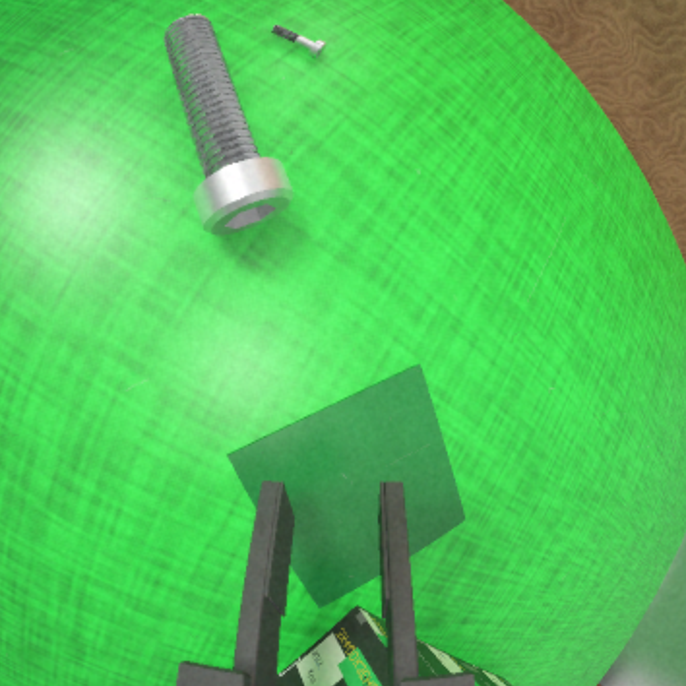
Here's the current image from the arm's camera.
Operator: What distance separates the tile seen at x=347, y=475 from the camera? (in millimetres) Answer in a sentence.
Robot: The z-distance from the camera to the tile seen at x=347, y=475 is 136 mm.
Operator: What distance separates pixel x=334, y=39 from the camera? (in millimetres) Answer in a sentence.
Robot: The z-distance from the camera to pixel x=334, y=39 is 136 mm.
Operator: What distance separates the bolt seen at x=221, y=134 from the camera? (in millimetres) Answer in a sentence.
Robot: The z-distance from the camera to the bolt seen at x=221, y=134 is 99 mm.
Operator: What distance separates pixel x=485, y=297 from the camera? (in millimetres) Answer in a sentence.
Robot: The z-distance from the camera to pixel x=485, y=297 is 162 mm.
